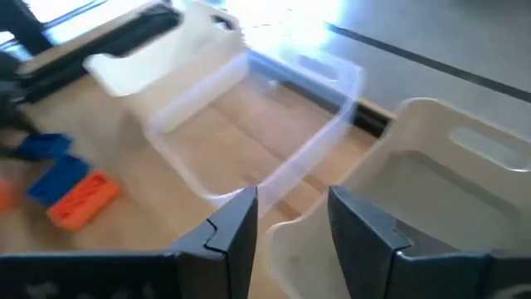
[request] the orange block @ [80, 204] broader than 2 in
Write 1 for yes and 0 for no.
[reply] 0
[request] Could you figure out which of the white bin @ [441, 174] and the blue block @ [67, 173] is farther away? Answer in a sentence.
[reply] Measured from the camera, the farther of the white bin @ [441, 174] and the blue block @ [67, 173] is the blue block.
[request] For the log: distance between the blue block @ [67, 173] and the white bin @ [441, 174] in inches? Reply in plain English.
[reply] Straight-line distance, the blue block @ [67, 173] to the white bin @ [441, 174]: 16.8 in.
